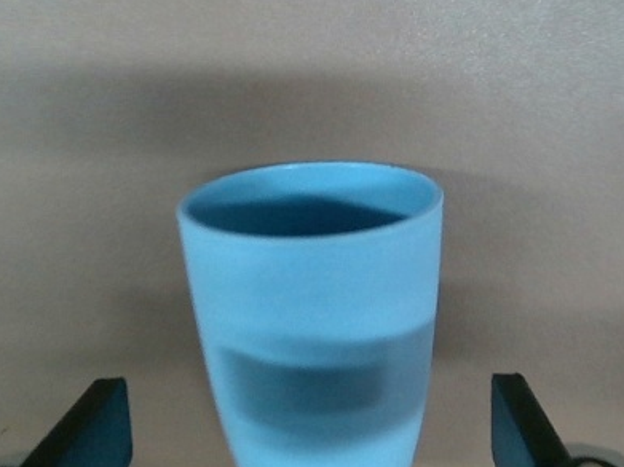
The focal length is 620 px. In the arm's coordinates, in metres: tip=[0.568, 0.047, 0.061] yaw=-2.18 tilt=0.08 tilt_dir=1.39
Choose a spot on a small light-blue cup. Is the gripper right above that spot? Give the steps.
Small light-blue cup: at (312, 257)
Spot straight below the gripper: (316, 382)
Offset right in the picture ≈ -0.001 m
Offset up in the picture ≈ 0.037 m
Picture right, in the arm's axes = (cos(yaw), sin(yaw)) = (cos(-2.18), sin(-2.18)) = (-0.572, -0.820)
Picture up, in the arm's axes = (-sin(yaw), cos(yaw)) = (0.820, -0.572)
Move = offset right × picture right + offset up × picture up = -0.001 × (-0.572, -0.820) + 0.037 × (0.820, -0.572) = (0.031, -0.020) m
Target = tip + move = (0.568, 0.047) + (0.031, -0.020) = (0.599, 0.027) m
Length of the move = √(0.031² + (-0.020)²) = 0.037 m
Lined up (within 0.02 m)? 0.037 ≥ 0.02, so no
